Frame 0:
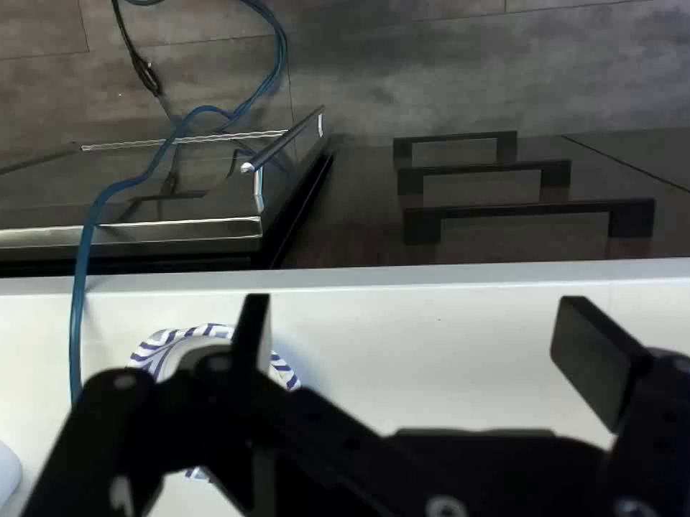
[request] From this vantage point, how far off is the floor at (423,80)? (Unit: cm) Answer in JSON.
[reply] {"result_cm": 137.8}
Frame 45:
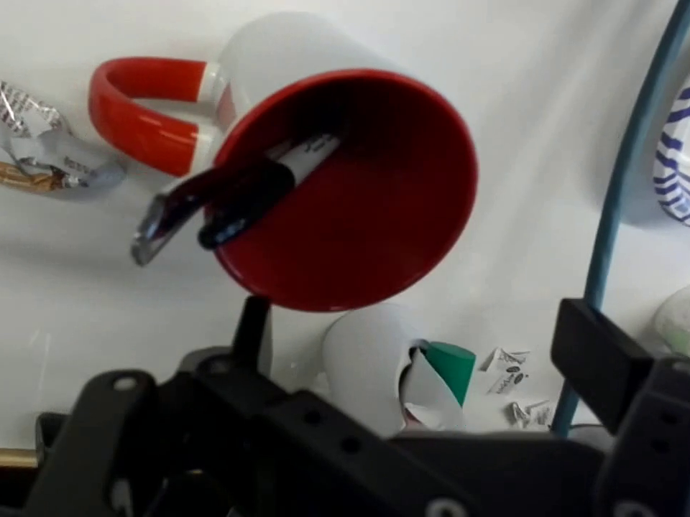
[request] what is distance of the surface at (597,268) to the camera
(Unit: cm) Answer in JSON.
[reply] {"result_cm": 26.2}
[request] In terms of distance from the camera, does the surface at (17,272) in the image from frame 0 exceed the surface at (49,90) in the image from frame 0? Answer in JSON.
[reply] {"result": false}
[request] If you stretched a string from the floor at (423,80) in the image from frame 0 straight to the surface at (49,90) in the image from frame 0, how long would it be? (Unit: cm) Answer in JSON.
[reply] {"result_cm": 112.0}
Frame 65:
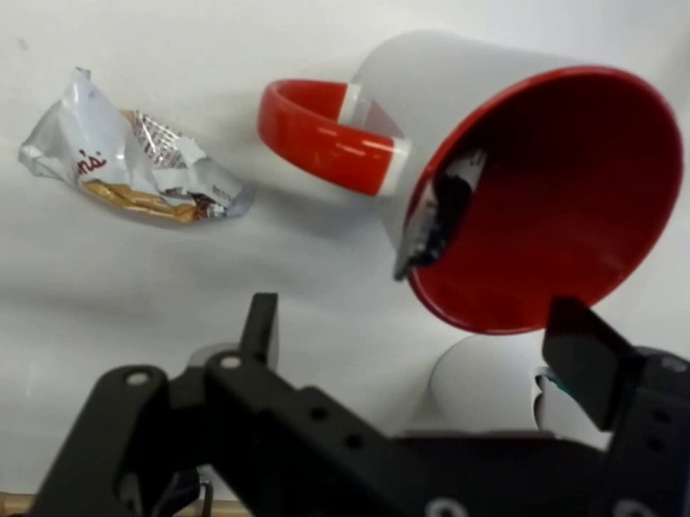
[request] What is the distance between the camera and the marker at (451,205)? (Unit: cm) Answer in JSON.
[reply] {"result_cm": 16.1}
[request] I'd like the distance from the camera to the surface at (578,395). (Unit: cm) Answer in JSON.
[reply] {"result_cm": 14.6}
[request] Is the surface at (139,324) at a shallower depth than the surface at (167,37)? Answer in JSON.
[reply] {"result": false}
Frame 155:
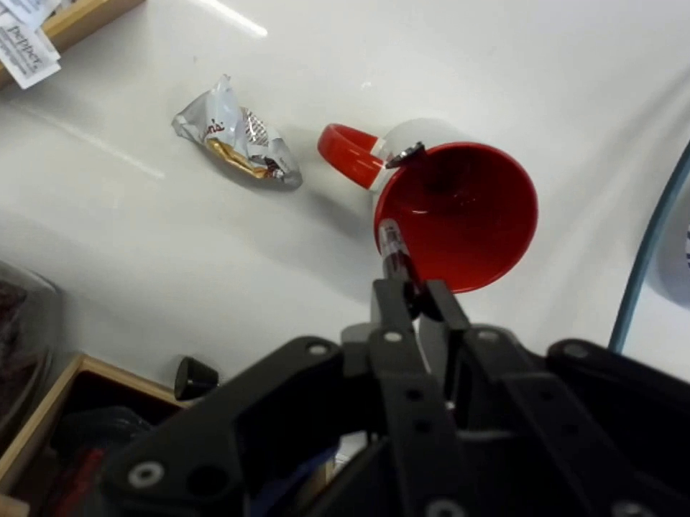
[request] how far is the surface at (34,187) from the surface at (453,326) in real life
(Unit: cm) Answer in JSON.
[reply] {"result_cm": 37.1}
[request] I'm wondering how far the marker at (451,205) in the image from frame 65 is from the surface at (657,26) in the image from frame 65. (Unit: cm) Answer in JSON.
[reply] {"result_cm": 17.8}
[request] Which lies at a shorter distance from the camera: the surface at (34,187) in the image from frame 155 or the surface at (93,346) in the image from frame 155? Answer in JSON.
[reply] {"result": "surface at (34,187) in the image from frame 155"}
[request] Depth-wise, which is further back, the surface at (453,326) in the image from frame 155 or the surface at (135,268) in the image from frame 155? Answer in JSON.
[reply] {"result": "surface at (135,268) in the image from frame 155"}
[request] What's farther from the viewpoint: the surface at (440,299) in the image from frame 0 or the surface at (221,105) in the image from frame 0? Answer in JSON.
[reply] {"result": "surface at (221,105) in the image from frame 0"}
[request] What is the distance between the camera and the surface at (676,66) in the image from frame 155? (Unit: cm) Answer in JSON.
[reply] {"result_cm": 37.0}
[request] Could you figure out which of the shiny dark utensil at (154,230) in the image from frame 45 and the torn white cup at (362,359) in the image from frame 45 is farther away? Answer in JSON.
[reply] {"result": "torn white cup"}
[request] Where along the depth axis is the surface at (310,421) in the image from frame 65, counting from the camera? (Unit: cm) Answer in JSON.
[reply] {"result_cm": 9.0}
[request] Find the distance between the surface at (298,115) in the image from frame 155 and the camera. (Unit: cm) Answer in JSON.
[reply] {"result_cm": 37.3}
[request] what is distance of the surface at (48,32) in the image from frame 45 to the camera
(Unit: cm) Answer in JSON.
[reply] {"result_cm": 21.3}
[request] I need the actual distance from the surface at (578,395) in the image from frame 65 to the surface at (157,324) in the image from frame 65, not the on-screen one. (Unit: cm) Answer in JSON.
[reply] {"result_cm": 21.4}
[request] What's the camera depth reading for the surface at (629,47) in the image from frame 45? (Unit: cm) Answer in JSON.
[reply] {"result_cm": 28.7}
